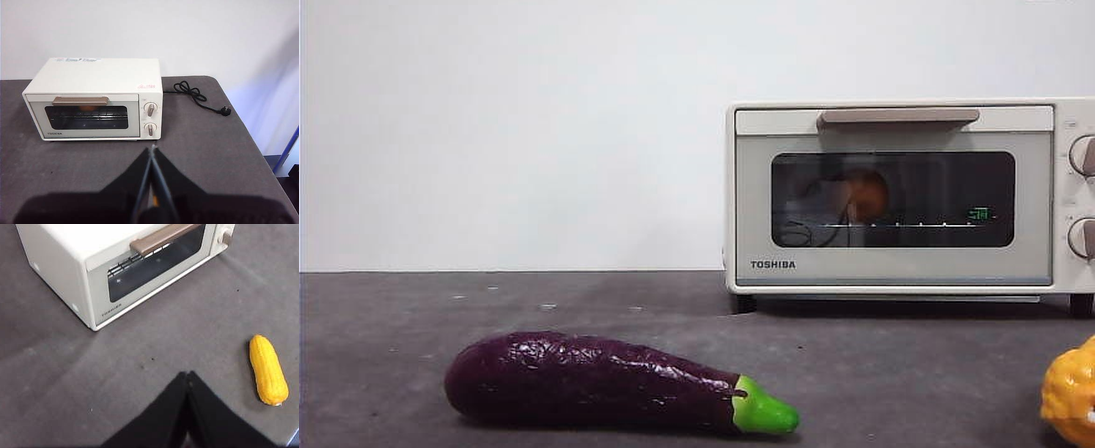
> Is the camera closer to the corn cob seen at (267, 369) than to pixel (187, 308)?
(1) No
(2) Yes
2
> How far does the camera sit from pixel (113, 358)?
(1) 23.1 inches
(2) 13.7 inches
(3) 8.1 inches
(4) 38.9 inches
1
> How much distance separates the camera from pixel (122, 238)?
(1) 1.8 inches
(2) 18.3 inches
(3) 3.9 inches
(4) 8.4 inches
2
